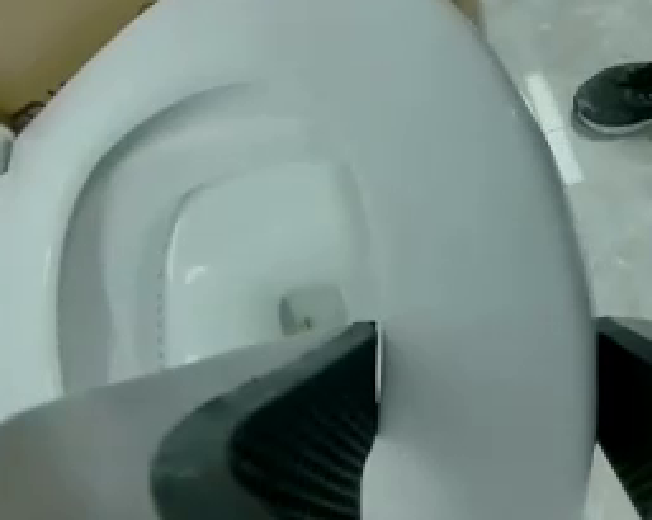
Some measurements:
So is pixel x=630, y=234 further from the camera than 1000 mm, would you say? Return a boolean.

False

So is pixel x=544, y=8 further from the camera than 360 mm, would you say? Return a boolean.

True

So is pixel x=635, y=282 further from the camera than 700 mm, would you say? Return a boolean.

False

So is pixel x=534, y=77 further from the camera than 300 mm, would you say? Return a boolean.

True

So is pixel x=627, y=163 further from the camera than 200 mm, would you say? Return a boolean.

True

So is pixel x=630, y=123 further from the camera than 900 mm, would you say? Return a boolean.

False

